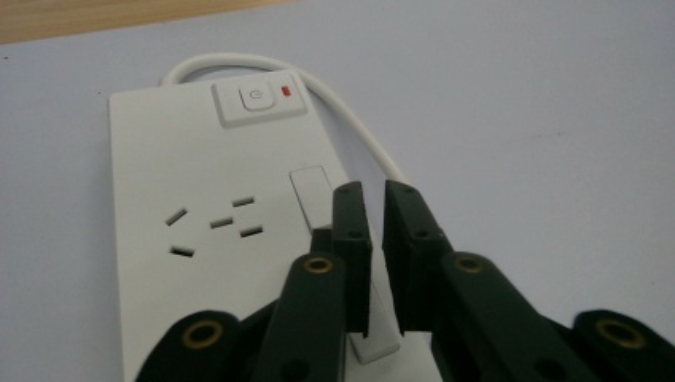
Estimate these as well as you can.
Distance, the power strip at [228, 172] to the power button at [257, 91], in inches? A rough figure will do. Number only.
2

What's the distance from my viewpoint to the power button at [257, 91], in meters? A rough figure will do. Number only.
0.16

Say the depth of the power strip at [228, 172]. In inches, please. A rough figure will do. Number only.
5

